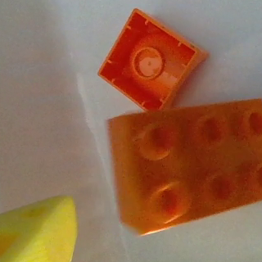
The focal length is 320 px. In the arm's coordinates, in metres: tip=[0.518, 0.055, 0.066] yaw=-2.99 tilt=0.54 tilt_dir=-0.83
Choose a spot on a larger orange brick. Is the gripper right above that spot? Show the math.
Larger orange brick: at (193, 164)
Going straight down, the gripper lands at: (178, 201)
Offset right in the picture ~ 0.004 m
Offset up in the picture ~ 0.011 m
Picture right, in the arm's axes = (cos(yaw), sin(yaw)) = (cos(-2.99), sin(-2.99)) = (-0.989, -0.151)
Picture up, in the arm's axes = (-sin(yaw), cos(yaw)) = (0.151, -0.989)
Move = offset right * picture right + offset up * picture up = 0.004 * (-0.989, -0.151) + 0.011 * (0.151, -0.989) = (-0.002, -0.011) m
Goal = tip + move = (0.518, 0.055) + (-0.002, -0.011) = (0.516, 0.044) m
Distance to move = sqrt((-0.002)**2 + (-0.011)**2) = 0.011 m
Lined up (within 0.02 m)? 0.011 < 0.02, so yes
